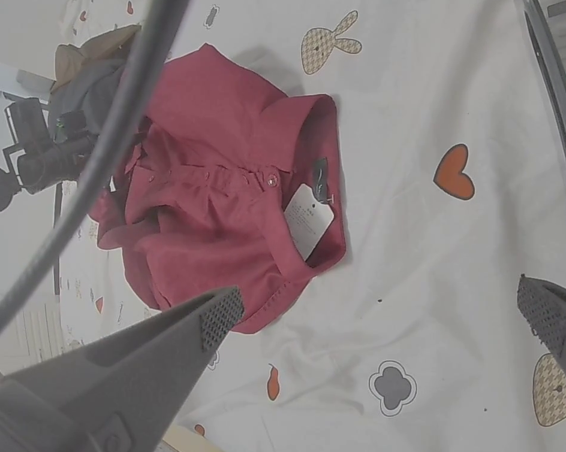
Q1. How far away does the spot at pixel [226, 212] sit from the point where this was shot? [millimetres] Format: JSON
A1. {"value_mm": 391}

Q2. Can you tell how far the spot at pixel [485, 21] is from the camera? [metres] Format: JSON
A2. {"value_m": 0.175}

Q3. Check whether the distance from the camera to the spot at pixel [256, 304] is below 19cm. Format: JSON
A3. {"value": false}

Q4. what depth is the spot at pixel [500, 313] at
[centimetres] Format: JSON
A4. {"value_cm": 18.9}

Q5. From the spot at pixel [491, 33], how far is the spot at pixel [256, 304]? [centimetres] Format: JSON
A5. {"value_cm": 33.7}

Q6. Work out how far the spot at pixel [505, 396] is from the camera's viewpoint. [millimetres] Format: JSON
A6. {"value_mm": 188}

